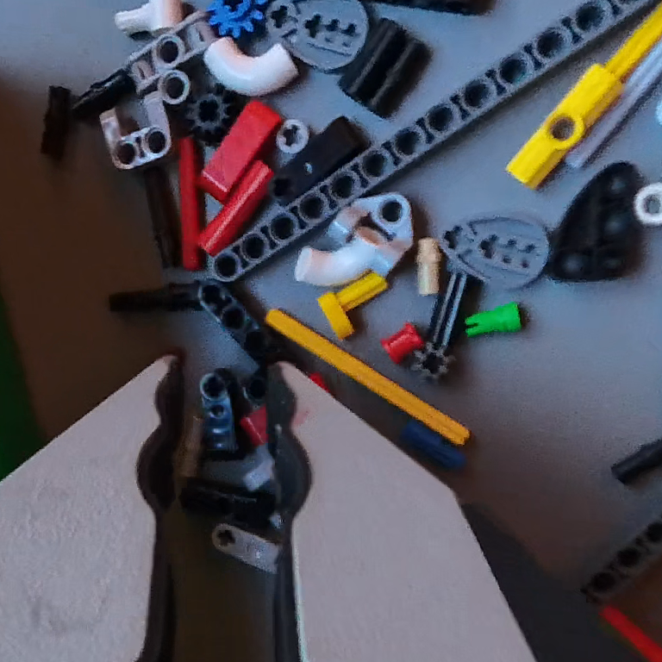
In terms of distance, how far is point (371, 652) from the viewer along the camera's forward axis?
71 mm

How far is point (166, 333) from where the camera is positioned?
17.7 cm

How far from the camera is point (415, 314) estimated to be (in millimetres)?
170

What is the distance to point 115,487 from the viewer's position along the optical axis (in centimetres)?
9.1

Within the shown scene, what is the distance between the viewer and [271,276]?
0.174m

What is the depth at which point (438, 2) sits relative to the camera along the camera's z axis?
0.164 m

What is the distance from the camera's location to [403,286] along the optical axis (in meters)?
0.170

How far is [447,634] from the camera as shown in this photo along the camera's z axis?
0.244ft
